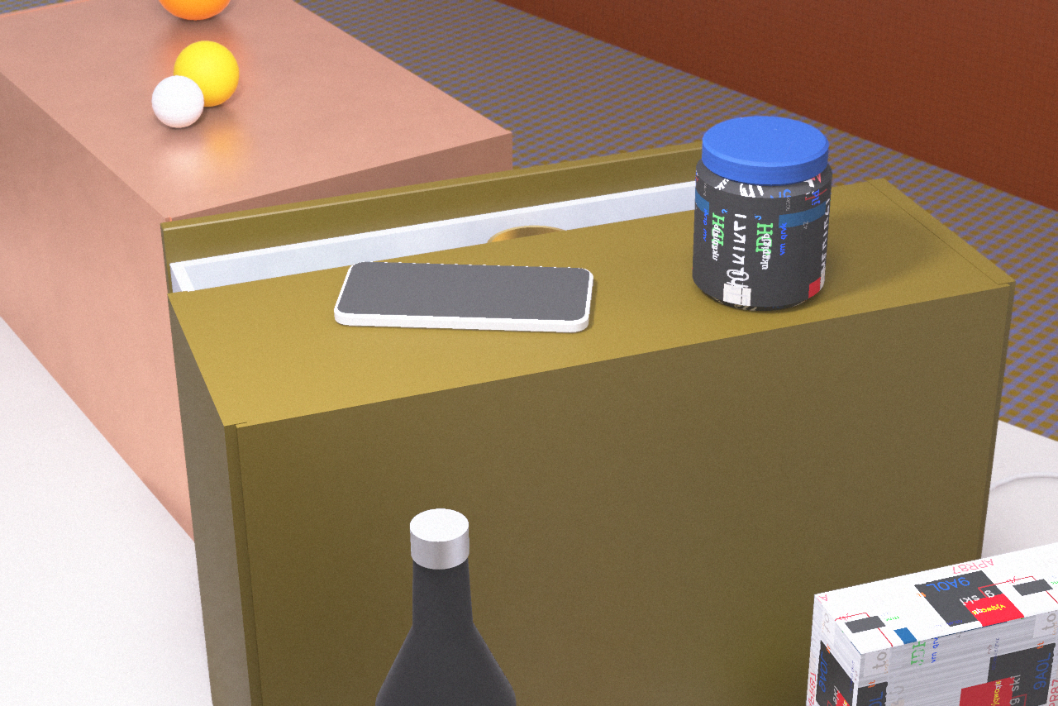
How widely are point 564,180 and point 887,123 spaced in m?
3.28

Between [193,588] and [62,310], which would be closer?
[193,588]

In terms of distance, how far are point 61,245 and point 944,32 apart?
3.08 m

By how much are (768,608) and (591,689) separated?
0.12 meters

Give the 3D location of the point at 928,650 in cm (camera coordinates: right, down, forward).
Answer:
(20.1, 14.9, 98.2)

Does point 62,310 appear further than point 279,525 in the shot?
Yes

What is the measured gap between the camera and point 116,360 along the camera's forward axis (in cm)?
156.3

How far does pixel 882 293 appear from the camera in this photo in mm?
1185

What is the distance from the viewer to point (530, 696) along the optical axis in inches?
47.74

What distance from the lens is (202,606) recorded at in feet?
4.25

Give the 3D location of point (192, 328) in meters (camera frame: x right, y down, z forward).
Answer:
(-0.199, -0.014, 1.152)

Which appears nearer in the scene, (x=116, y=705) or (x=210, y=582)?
(x=210, y=582)

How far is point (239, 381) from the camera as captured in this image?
1.10 meters

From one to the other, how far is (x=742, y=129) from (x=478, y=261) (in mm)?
188

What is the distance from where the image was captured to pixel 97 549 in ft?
4.95

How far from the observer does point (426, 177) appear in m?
1.47

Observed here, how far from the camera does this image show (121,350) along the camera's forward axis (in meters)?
1.55

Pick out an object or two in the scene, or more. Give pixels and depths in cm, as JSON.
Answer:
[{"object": "jar", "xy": [761, 212], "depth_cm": 112.9}]
